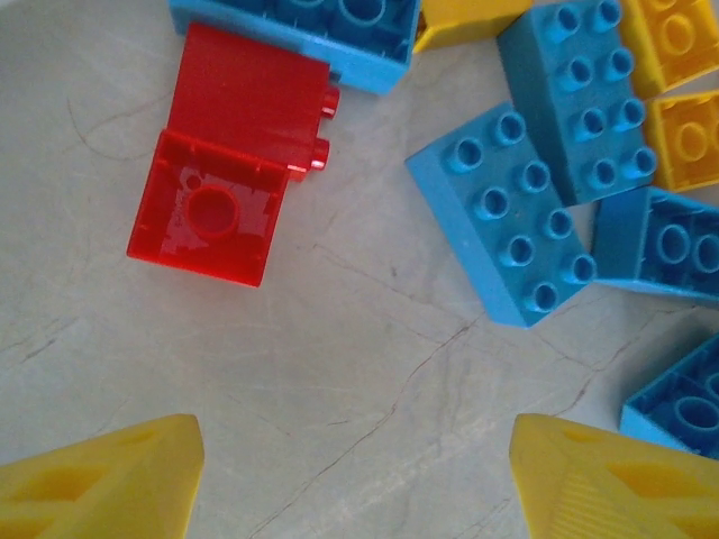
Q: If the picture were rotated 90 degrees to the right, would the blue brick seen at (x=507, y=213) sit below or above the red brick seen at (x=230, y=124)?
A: below
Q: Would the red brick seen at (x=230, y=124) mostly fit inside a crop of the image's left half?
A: yes
